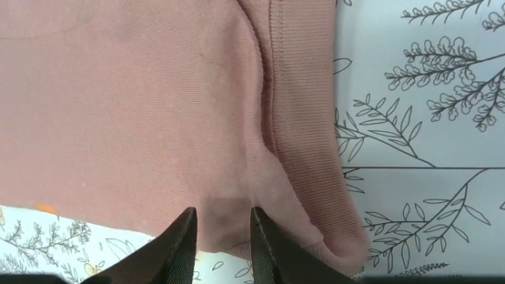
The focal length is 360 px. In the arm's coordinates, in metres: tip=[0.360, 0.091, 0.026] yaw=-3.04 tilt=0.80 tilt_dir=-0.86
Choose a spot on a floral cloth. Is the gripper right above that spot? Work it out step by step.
Floral cloth: pixel (427, 60)
Going straight down, the gripper lands at: (234, 208)
Error right in the image ≈ 0.067 m
Error up in the image ≈ 0.060 m
Image right, in the arm's axes = (cos(yaw), sin(yaw)) = (cos(-3.04), sin(-3.04)) = (-0.995, -0.101)
Image up, in the arm's axes = (-sin(yaw), cos(yaw)) = (0.101, -0.995)
Move = error right × image right + error up × image up = 0.067 × (-0.995, -0.101) + 0.060 × (0.101, -0.995) = (-0.061, -0.066) m
Target = tip + move = (0.360, 0.091) + (-0.061, -0.066) = (0.299, 0.025) m
Distance to move = √((-0.061)² + (-0.066)²) = 0.090 m
Lined up (within 0.02 m)? 0.090 ≥ 0.02, so no
